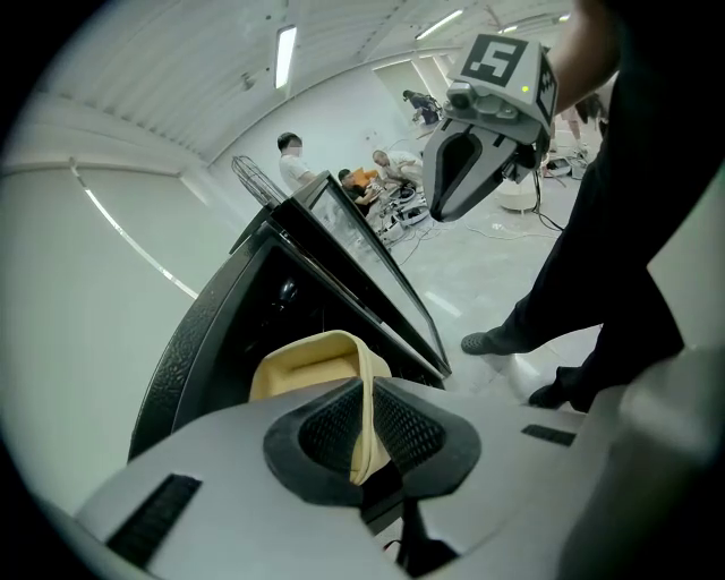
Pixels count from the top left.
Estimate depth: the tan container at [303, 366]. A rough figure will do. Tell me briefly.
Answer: Around 17 cm.
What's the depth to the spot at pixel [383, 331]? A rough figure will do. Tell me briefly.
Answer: 44 cm, roughly.
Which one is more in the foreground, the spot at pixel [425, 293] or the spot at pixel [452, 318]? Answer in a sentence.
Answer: The spot at pixel [452, 318] is nearer the lens.
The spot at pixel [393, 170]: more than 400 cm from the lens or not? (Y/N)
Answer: N.
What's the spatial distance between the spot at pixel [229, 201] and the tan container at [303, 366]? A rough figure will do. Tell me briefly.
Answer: Looks like 319 cm.
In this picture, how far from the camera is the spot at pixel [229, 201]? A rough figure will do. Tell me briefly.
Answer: Estimated at 209 cm.
